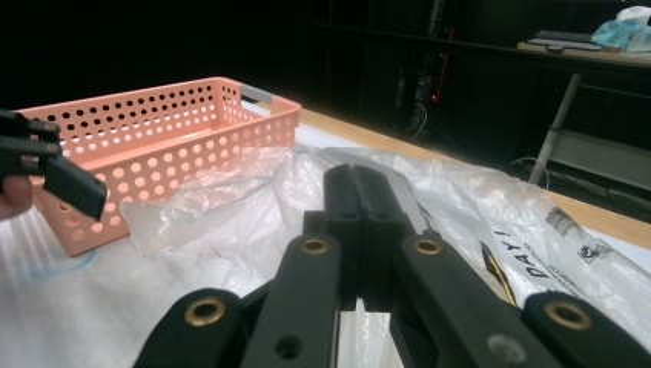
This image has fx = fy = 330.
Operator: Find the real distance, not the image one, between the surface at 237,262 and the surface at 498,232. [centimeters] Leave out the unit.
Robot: 23.6
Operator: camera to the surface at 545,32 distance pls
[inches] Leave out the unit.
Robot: 47.0
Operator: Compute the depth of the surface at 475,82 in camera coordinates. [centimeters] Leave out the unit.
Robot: 168.7
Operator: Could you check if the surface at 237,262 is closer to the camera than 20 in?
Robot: yes
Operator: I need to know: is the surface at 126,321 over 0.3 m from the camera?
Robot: no
